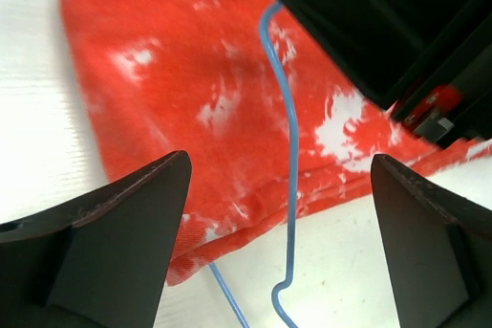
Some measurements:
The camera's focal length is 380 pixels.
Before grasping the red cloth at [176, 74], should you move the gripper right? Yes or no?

No.

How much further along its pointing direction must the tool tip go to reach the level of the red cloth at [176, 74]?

7.5 cm.

